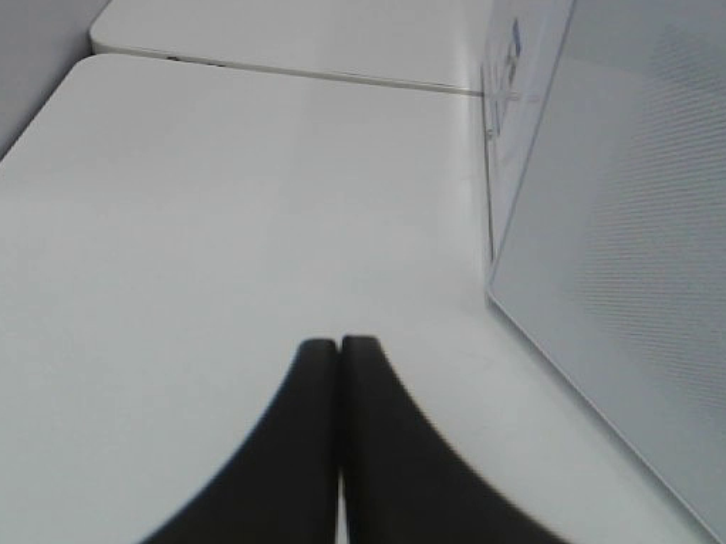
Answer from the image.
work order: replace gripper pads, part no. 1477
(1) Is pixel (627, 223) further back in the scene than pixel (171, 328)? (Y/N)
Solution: N
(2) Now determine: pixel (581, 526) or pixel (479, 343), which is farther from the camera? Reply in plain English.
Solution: It would be pixel (479, 343).
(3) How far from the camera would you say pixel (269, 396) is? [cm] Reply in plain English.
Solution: 37.1 cm, roughly.
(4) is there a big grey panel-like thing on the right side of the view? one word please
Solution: yes
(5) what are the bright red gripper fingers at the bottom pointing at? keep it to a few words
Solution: the gripper fingers are black, not red
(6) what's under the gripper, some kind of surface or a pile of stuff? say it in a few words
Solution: a plain pale surface
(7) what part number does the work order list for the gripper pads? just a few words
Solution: part no. 1477
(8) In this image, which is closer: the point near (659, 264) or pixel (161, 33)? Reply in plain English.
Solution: The point near (659, 264) is in front.
